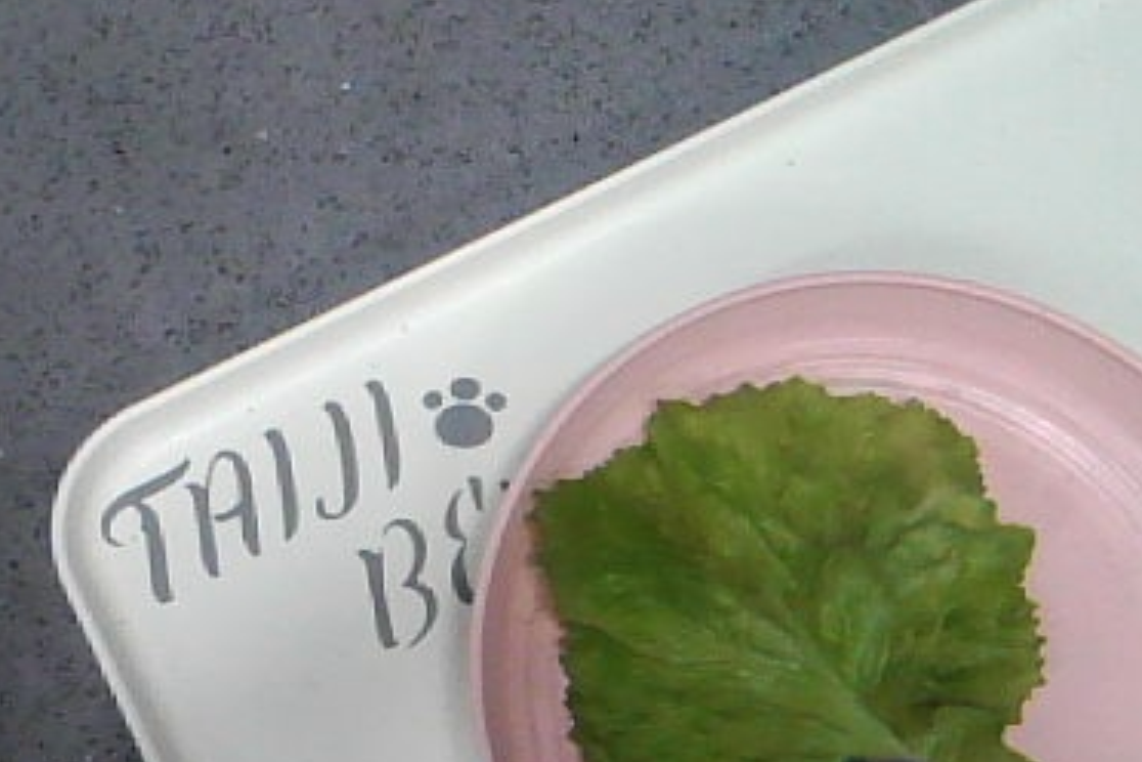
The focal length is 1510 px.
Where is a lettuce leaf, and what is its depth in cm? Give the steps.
Location: (787, 576)
Opposite edges: (573, 716), (1037, 625)
Span in the image = √((1037 − 573)² + (716 − 625)²) = 473 px
Real span ≈ 11.4 cm
Distance from the camera = focal length × real span / span in the image = 1510 × 11.4 / 473 = 36.4 cm
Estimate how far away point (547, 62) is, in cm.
43.0
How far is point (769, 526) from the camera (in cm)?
36.7
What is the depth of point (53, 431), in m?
0.39
